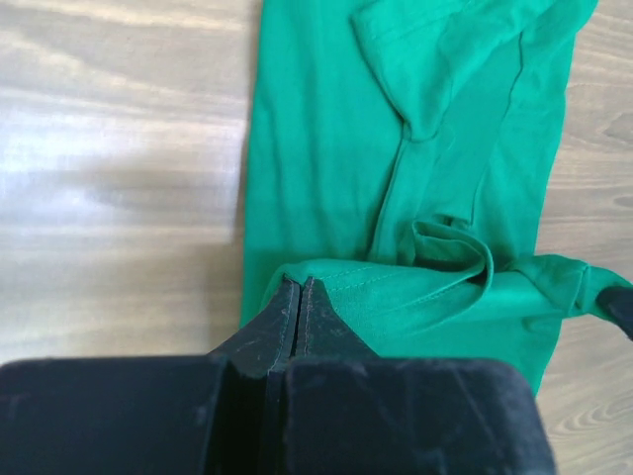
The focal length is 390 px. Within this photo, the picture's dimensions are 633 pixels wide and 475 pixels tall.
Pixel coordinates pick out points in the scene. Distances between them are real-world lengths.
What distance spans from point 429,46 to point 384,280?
152 mm

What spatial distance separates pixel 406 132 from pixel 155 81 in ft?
0.464

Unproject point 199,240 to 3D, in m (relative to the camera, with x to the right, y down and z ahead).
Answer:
(-0.064, -0.001, 0.205)

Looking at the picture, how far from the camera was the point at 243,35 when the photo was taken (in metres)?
0.200

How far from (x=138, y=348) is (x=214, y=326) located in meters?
0.039

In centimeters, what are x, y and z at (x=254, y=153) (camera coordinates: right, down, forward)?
(-3.4, -4.7, 20.6)

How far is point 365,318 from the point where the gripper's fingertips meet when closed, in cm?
5.1

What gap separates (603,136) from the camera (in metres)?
0.325

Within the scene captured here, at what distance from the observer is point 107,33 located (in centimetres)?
17.7

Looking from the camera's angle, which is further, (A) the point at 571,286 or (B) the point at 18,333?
(A) the point at 571,286

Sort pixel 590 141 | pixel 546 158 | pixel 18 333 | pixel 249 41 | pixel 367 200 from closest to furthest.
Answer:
pixel 18 333, pixel 249 41, pixel 367 200, pixel 546 158, pixel 590 141

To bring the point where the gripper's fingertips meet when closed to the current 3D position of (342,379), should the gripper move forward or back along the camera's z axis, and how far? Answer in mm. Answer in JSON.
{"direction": "back", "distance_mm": 116}

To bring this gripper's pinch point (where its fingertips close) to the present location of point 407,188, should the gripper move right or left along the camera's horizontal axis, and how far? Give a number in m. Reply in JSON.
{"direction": "right", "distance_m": 0.060}

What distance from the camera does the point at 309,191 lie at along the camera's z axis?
8.52 inches

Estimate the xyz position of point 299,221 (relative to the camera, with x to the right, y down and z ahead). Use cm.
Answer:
(-1.1, -1.2, 21.5)

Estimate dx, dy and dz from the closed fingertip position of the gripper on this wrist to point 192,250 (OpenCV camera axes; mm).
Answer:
(-61, -12, 55)

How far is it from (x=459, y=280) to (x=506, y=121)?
0.132 meters

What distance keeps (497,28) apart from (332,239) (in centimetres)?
17.3

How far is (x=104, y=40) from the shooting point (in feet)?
0.579

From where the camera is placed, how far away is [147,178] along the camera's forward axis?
0.191 metres

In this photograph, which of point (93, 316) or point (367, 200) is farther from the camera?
point (367, 200)

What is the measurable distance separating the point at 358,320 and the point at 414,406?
0.155m

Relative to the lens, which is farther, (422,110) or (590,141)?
(590,141)

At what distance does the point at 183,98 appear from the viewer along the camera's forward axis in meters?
0.193

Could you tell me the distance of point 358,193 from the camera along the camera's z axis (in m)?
0.228

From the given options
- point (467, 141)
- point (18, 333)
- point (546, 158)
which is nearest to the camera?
point (18, 333)

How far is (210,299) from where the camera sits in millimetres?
212
